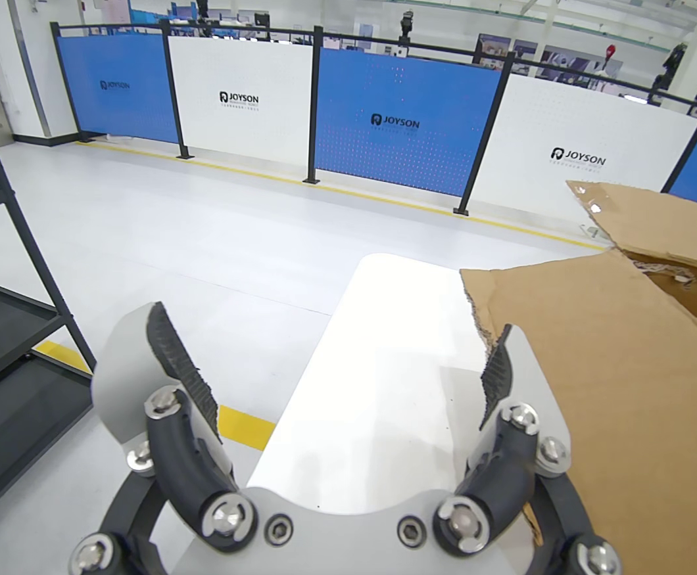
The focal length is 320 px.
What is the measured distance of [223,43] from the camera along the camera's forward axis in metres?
2.751

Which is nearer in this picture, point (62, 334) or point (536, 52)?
point (62, 334)

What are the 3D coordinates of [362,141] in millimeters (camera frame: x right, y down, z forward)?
(124, -1275, 2846)

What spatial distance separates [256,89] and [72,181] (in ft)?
5.640

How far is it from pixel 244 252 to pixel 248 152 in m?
1.776

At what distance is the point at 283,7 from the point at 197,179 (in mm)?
2943

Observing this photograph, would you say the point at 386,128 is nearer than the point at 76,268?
No

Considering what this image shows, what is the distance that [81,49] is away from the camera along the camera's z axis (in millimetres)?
3060

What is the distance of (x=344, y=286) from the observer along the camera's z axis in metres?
1.686

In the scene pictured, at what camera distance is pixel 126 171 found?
275.8cm

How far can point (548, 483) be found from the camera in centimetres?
7.2

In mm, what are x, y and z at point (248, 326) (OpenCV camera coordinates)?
(-433, 168, 1344)

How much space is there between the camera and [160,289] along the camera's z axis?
1.470 metres

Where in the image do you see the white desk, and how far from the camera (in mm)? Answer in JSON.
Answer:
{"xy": [381, 365], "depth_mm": 321}

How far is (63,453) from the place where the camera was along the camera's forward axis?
0.808 meters

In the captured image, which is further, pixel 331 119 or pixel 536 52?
pixel 536 52

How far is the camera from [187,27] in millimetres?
2859

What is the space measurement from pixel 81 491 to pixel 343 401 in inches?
37.38
